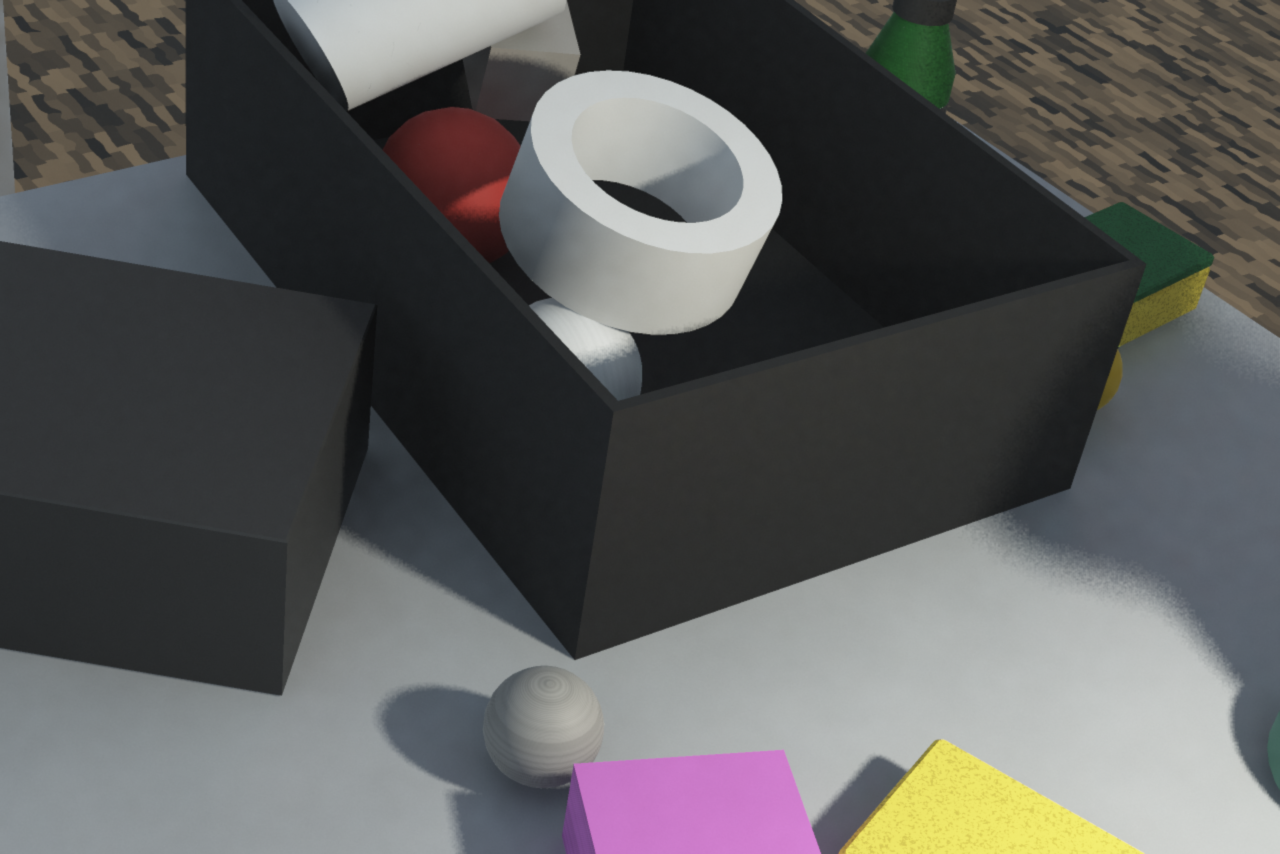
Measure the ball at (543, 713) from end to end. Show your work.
True span ≈ 4.2 cm
Opposite edges: (543, 666), (543, 787)
Span in the image = 787 - 666 = 121 px
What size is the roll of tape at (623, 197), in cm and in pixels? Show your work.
True span ≈ 10.7 cm
Opposite edges: (517, 155), (759, 251)
Span in the image = √((759 - 517)² + (251 - 155)²) = 260 px
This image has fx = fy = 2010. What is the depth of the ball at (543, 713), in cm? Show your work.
Distance = focal length · true span / span in the image = 2010 · 4.2 / 121 = 69.8 cm
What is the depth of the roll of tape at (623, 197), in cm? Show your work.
Distance = focal length · true span / span in the image = 2010 · 10.7 / 260 = 82.7 cm
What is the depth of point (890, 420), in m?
0.79
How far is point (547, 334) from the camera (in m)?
0.73
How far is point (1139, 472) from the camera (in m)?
0.92
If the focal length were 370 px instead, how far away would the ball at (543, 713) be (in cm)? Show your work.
Distance = focal length · true span / span in the image = 370 · 4.2 / 121 = 12.8 cm
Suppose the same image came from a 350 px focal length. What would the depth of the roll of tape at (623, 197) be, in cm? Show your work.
Distance = focal length · true span / span in the image = 350 · 10.7 / 260 = 14.4 cm
